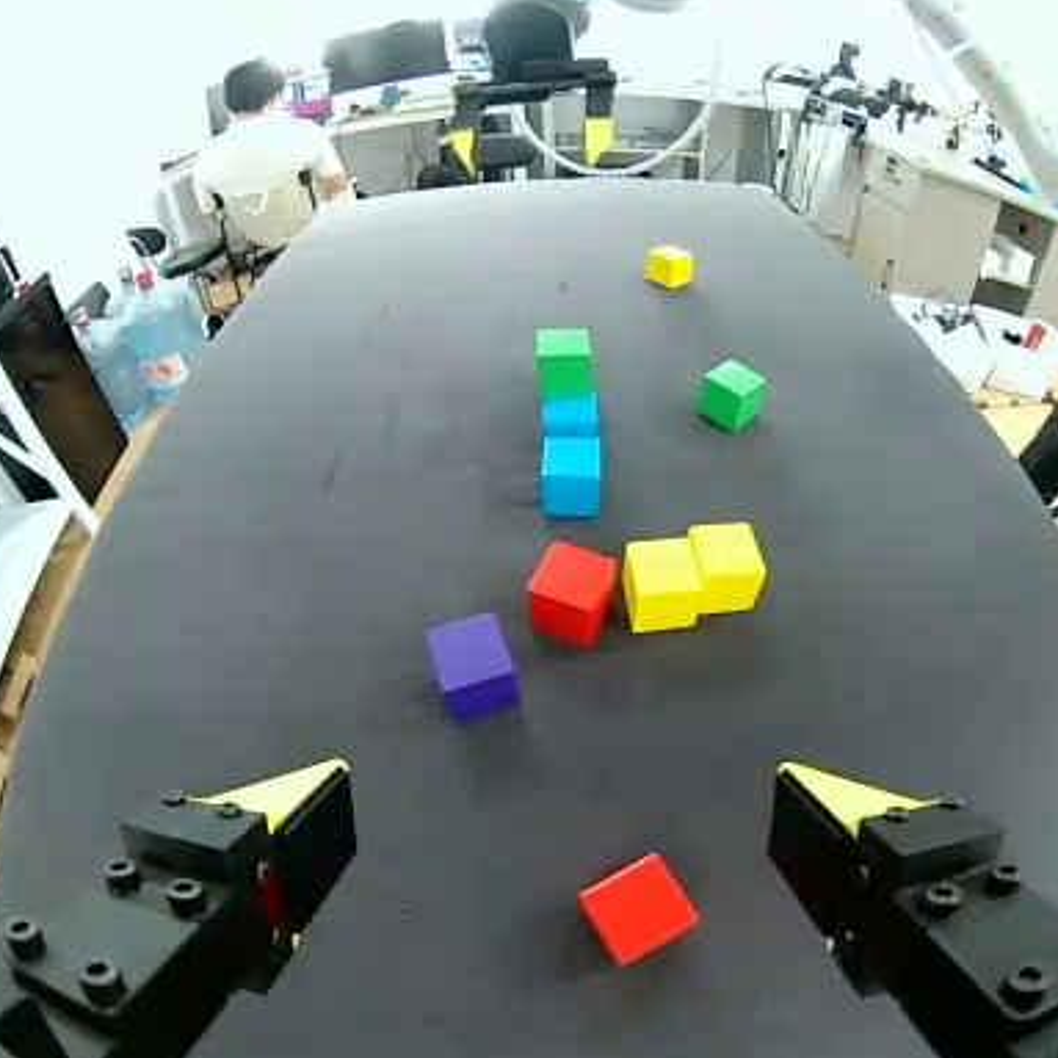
How wide is the purple cube near (468, 650), so I know how far to open the claw? Answer in inches. 1
Is the yellow cube near (658, 567) small enough across to fit a 0.6 inches opening? Return a boolean. False
is the red cube near (573, 581) thinner than 0.6 inches across
Return a boolean. False
What's the straight distance from the yellow cube near (658, 567) over to the purple cube near (468, 650)? Answer in inches. 4
If I'm looking through this camera, how far away is the red cube near (573, 581)? Answer in inches. 10
